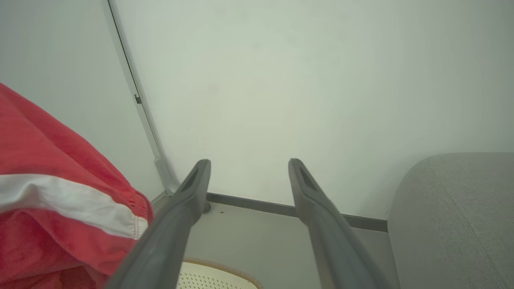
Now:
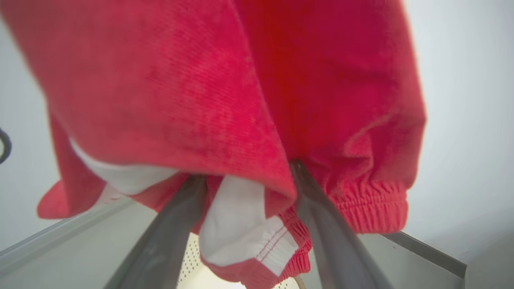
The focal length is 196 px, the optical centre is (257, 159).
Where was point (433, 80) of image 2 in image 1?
[294, 91]
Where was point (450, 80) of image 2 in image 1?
[304, 89]
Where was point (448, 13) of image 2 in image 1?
[286, 45]
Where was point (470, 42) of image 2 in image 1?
[306, 61]
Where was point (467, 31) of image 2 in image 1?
[302, 54]
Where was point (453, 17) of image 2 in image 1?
[291, 47]
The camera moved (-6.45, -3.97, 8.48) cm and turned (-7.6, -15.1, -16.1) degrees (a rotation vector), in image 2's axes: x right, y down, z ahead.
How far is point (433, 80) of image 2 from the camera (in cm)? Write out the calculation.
Same point in image 1: (294, 91)
Lens distortion: too large to triangulate
Depth ≈ 38.6 cm
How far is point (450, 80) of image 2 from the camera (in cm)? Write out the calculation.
Same point in image 1: (304, 89)
Lens distortion: too large to triangulate
Depth ≈ 36.6 cm
